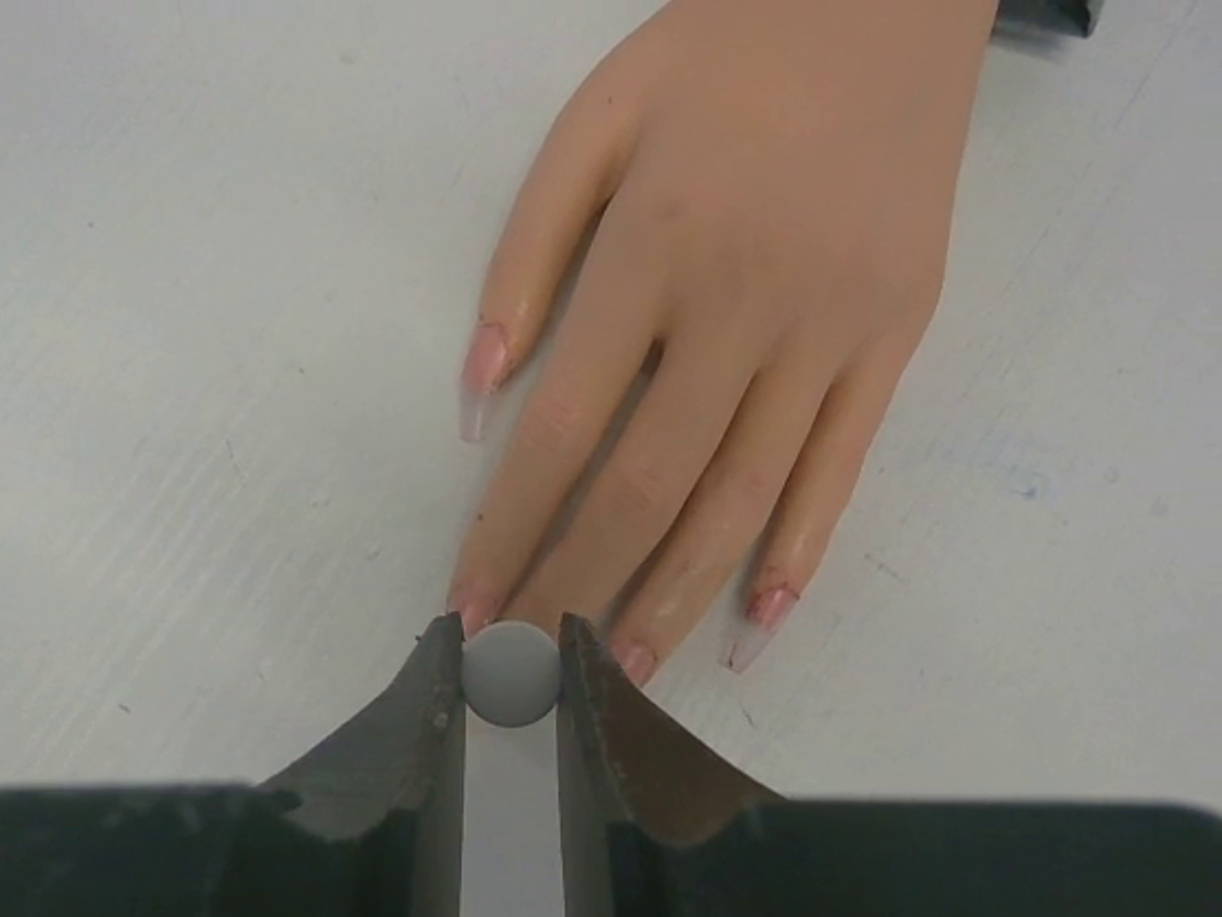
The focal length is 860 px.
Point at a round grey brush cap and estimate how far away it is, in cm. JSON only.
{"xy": [515, 676], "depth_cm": 12.5}
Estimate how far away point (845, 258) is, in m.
0.159
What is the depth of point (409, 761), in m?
0.086
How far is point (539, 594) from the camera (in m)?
0.169
